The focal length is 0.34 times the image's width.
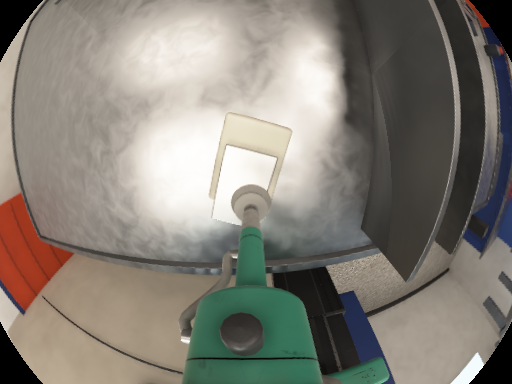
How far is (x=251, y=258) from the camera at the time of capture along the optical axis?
97mm

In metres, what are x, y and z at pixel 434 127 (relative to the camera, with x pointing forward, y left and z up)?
(0.154, -0.283, 0.102)

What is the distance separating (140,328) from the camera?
806 millimetres

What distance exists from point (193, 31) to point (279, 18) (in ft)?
0.613

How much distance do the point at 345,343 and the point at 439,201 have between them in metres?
0.558

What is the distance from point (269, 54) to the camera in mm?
270

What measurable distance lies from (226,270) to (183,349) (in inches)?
49.72

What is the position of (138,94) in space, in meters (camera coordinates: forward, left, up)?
(0.285, 0.267, 0.221)

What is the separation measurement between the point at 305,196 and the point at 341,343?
550 millimetres

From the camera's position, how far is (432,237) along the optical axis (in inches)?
7.03

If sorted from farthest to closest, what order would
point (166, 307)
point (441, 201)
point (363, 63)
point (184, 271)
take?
point (166, 307) > point (184, 271) > point (363, 63) > point (441, 201)

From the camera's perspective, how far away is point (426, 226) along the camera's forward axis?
19.0cm

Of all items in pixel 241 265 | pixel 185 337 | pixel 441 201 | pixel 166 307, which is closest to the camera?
pixel 185 337

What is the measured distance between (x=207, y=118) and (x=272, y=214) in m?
0.255

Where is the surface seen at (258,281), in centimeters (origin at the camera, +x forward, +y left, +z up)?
(8.2, -0.1, -4.6)

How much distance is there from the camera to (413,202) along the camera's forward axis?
225mm

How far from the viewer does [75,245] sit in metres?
0.452

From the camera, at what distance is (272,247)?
17.08 inches

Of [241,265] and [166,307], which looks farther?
[166,307]

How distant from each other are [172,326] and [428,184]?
1.517 metres

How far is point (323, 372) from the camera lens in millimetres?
296

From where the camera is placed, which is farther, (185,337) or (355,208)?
(355,208)
